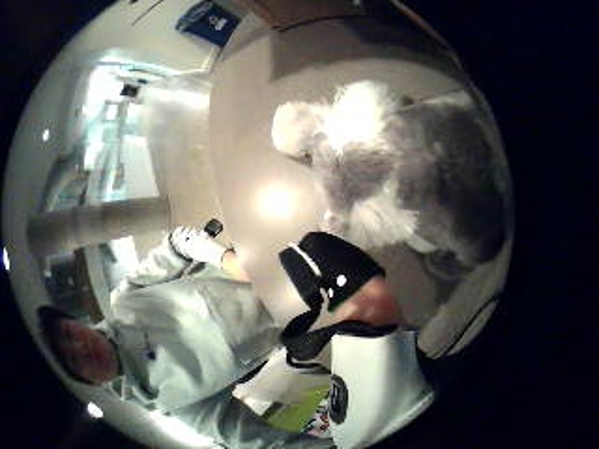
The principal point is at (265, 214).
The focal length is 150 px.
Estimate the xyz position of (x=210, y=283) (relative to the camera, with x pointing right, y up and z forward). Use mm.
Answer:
(-153, -192, 366)

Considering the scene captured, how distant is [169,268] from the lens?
0.383 m

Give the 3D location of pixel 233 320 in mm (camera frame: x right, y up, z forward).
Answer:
(-80, -261, 299)

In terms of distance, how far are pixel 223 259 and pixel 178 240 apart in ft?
0.587

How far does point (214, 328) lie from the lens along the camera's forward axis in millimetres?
269

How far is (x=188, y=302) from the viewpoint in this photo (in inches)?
11.62

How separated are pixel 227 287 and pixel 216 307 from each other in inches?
2.92

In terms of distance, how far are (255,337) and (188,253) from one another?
30.7 centimetres

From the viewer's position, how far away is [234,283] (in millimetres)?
399

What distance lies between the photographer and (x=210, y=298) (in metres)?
0.319

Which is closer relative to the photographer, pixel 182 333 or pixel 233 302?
pixel 182 333

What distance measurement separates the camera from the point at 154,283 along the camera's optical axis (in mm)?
342

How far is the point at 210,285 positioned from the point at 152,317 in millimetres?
174

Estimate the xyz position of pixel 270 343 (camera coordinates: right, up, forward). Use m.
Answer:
(0.013, -0.353, 0.312)

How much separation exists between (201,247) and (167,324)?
0.711 feet

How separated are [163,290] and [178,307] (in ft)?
0.222

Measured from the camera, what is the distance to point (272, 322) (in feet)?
1.157

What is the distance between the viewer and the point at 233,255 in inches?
14.01

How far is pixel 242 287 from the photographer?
395 millimetres
